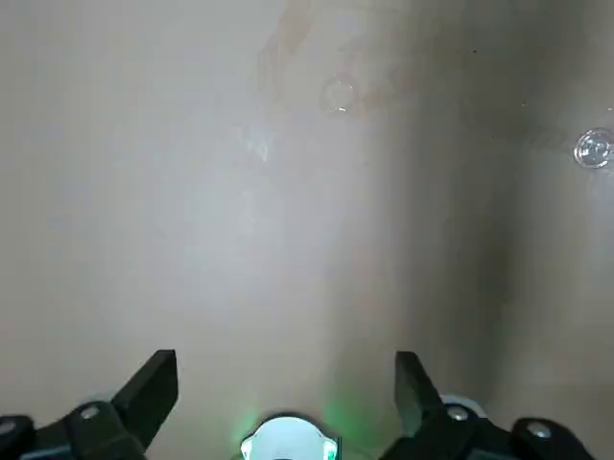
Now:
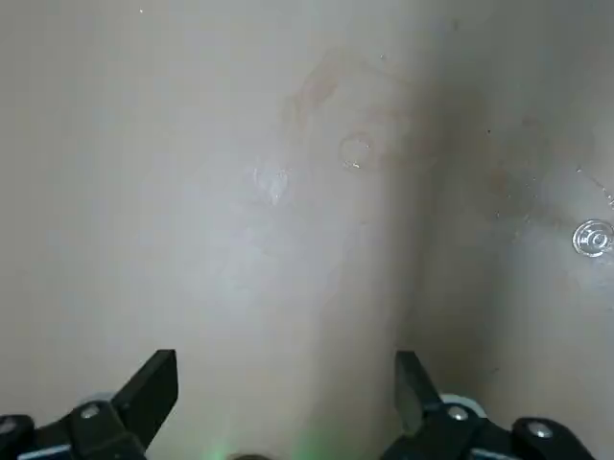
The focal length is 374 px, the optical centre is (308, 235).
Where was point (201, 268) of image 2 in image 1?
[203, 240]
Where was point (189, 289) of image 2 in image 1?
[194, 263]
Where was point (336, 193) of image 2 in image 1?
[326, 141]
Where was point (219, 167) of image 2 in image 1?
[202, 133]
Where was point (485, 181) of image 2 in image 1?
[478, 106]
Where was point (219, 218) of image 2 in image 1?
[211, 185]
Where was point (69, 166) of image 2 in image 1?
[50, 155]
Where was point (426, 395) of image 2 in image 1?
on the gripper
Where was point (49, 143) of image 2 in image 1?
[25, 134]
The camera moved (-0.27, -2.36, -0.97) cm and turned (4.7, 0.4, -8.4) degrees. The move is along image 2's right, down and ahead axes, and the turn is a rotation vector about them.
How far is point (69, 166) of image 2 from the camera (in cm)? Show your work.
Match in image 1: (50, 155)
Lens distortion: small
Without the rotation = (50, 155) rotated by (-4.7, -0.4, 8.4) degrees = (63, 150)
Shift in y = 150 - 166 = -16 px
Pixels from centre = 150 - 235 = -85 px
Depth = (focal length × move down - pixels from centre × move ahead) / shift = (374 × (-2.36) - (-85) × (-0.97)) / (-16) = (-882.64 - 82.45) / (-16) = -965.09 / (-16) = 60.3 cm
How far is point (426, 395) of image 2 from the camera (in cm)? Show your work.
Match in image 1: it moves with the camera, so can't triangulate
Depth by eye ≈ 10.7 cm
